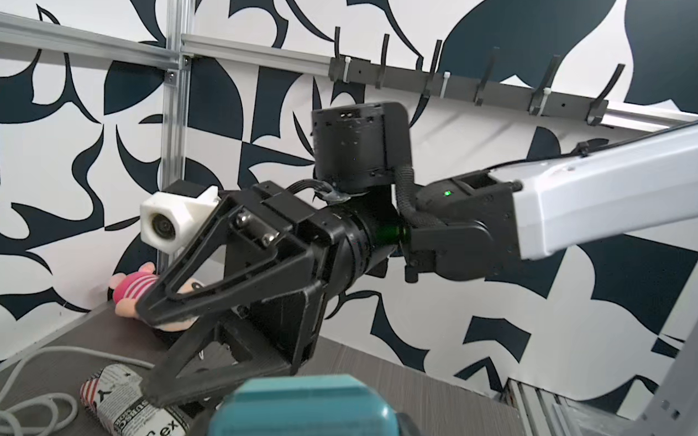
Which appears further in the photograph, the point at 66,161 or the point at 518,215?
the point at 66,161

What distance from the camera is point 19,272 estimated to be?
1.593 ft

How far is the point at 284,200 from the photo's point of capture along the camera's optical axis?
22.1 cm

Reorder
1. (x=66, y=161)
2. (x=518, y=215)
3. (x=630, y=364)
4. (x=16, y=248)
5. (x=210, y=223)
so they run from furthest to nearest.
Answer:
1. (x=630, y=364)
2. (x=66, y=161)
3. (x=16, y=248)
4. (x=518, y=215)
5. (x=210, y=223)

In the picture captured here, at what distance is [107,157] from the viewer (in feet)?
2.00

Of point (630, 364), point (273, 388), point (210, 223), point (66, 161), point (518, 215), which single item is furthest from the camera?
point (630, 364)

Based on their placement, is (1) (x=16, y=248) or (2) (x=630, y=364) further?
(2) (x=630, y=364)

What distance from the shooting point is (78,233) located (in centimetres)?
57.9

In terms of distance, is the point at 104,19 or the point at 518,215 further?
the point at 104,19

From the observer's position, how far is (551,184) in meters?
0.27

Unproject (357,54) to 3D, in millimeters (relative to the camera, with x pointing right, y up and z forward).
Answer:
(9, 263, 654)

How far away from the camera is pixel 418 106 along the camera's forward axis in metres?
0.66

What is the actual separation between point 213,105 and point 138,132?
6.10 inches

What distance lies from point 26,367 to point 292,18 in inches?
26.14

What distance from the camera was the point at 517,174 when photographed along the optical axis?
281 millimetres

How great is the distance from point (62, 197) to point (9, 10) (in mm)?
247

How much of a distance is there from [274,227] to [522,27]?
1.853 feet

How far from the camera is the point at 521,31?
602 mm

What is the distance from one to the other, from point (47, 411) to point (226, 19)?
65.6 centimetres

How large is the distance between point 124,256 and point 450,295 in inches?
25.29

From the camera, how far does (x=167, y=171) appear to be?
755mm

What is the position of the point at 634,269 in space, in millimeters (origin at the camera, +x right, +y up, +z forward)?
(437, -78, 646)

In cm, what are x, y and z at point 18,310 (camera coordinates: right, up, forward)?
(-50.2, -13.2, 49.4)
